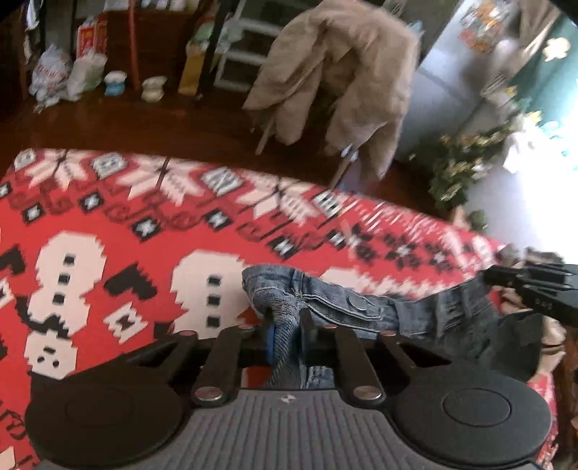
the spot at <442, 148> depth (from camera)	125 centimeters.
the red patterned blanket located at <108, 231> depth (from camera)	20 centimeters.
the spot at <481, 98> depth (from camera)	108 centimeters.
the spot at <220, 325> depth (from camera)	20 centimeters.
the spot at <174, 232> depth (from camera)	22 centimeters.
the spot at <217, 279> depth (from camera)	22 centimeters.
